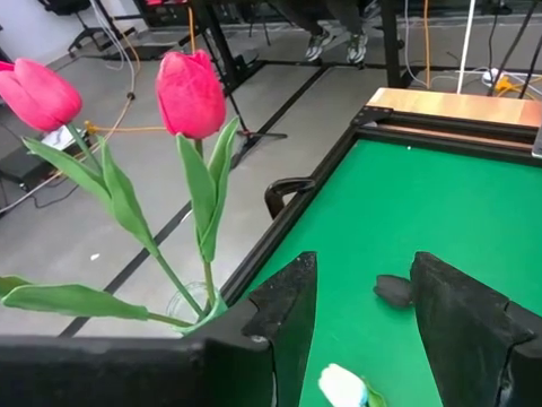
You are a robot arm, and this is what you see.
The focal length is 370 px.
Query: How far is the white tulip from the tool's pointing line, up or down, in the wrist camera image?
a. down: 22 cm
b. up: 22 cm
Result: a
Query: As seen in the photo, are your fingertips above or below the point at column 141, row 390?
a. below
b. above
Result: b
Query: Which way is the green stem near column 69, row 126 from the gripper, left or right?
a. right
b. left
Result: b
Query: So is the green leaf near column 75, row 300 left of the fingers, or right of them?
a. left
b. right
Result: a
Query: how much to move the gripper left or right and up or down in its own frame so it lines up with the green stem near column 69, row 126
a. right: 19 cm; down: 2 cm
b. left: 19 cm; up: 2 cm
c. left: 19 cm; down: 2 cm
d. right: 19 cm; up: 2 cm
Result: b
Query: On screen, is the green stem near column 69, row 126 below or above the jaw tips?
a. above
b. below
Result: a
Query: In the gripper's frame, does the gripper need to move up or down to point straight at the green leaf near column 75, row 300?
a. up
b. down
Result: b
